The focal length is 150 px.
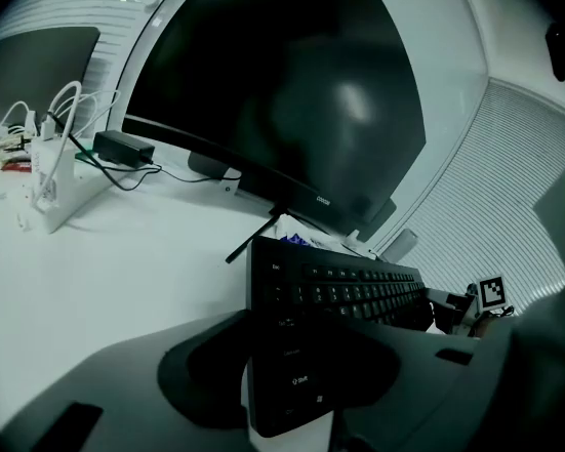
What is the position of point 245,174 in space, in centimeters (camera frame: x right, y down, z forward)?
(-8.5, -12.0, 34.8)

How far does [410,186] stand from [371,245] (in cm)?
40.4

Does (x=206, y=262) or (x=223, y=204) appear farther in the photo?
(x=223, y=204)

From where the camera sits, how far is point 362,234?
26.46 inches

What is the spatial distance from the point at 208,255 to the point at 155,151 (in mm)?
303

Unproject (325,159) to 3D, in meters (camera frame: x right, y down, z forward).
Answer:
(0.067, -0.104, 0.228)

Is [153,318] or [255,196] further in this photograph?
[255,196]

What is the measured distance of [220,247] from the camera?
0.207 meters

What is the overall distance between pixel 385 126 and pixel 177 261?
0.402m

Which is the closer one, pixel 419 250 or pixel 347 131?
pixel 347 131

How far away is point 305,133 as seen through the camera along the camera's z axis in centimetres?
18.5

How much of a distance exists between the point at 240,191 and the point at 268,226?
0.140 m

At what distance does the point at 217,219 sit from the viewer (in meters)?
0.253

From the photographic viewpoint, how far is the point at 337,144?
220mm

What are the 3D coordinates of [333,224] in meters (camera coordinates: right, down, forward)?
(0.196, -0.005, 0.575)

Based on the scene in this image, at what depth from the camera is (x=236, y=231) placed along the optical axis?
25.7 cm

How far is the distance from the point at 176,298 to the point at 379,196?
50.4 cm

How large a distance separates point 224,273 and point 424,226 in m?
1.019

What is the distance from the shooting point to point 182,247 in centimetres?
16.8

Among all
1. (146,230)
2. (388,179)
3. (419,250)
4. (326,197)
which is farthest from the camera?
(419,250)

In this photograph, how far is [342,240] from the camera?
577mm

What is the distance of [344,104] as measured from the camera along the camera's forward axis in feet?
0.588

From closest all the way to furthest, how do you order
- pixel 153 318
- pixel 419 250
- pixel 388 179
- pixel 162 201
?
pixel 153 318
pixel 162 201
pixel 388 179
pixel 419 250
